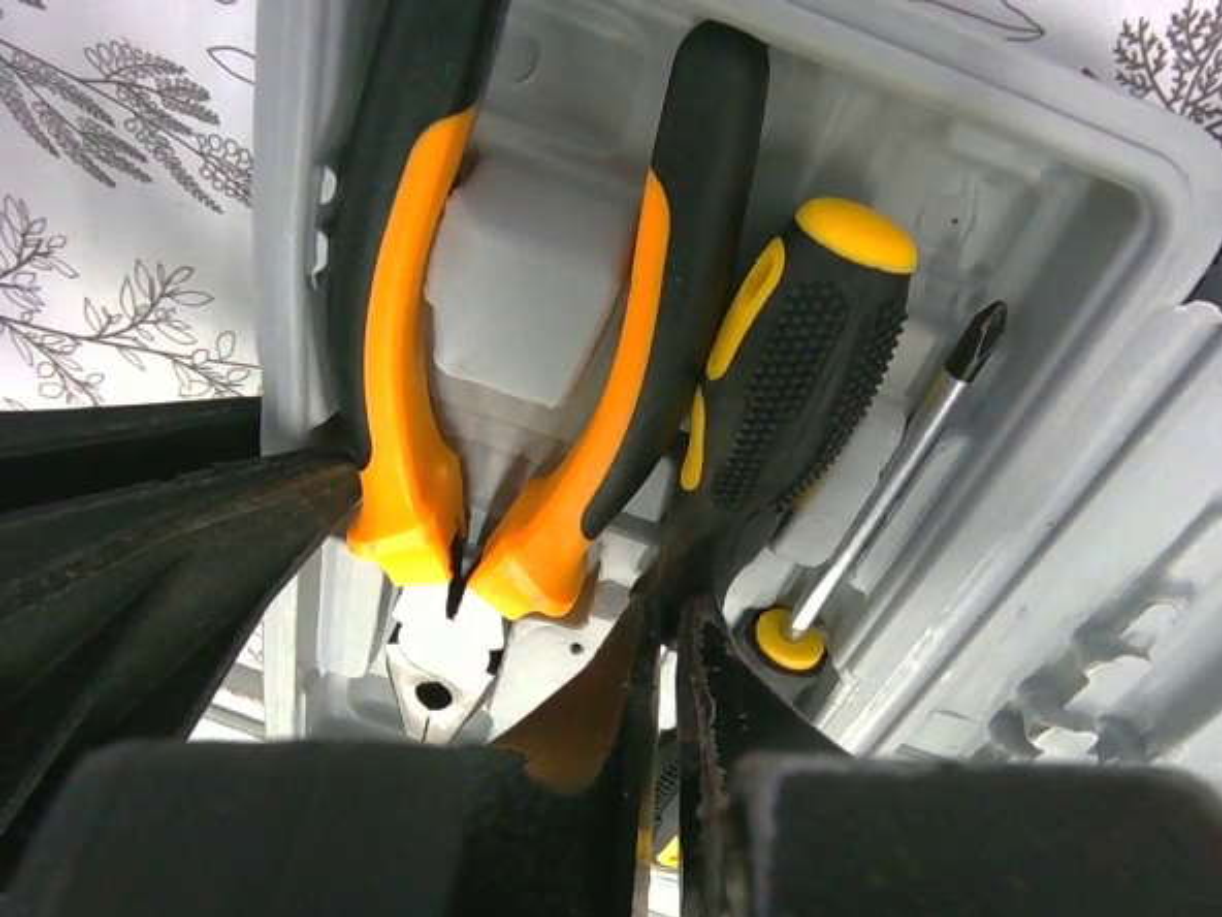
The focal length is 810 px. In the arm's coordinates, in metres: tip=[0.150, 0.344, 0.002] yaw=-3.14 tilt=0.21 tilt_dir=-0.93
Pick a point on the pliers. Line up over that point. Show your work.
Pliers: pixel (428, 71)
Going straight down, the gripper lands at: (664, 606)
Offset right in the image ≈ -0.027 m
Offset up in the image ≈ 0.090 m
Image right, in the arm's axes = (cos(yaw), sin(yaw)) = (cos(-3.14), sin(-3.14)) = (-1.000, -0.002)
Image up, in the arm's axes = (-sin(yaw), cos(yaw)) = (0.002, -1.000)
Move = offset right * image right + offset up * image up = -0.027 * (-1.000, -0.002) + 0.090 * (0.002, -1.000) = (0.027, -0.090) m
Goal = tip + move = (0.150, 0.344) + (0.027, -0.090) = (0.177, 0.254) m
Length of the move = sqrt(0.027^2 + (-0.090)^2) = 0.094 m
Lined up already (within 0.02 m)? 0.094 >= 0.02, so no
